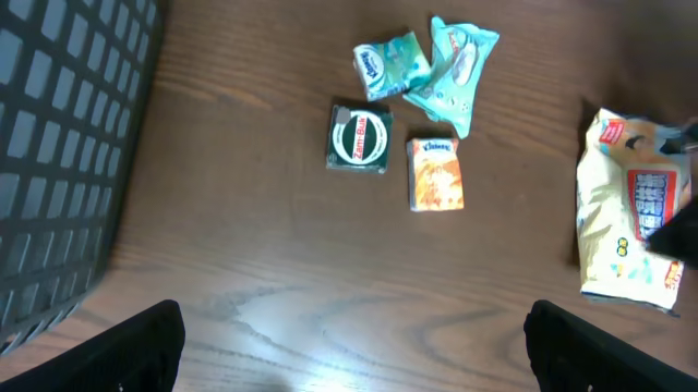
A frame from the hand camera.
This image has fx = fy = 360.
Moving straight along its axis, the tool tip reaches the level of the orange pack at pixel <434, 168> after 262 millimetres.
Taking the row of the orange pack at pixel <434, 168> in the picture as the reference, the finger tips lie below it.
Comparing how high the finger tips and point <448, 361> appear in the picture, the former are higher.
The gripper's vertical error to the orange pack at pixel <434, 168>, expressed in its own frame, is 59 millimetres down.
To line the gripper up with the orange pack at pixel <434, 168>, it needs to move 83 millimetres right.
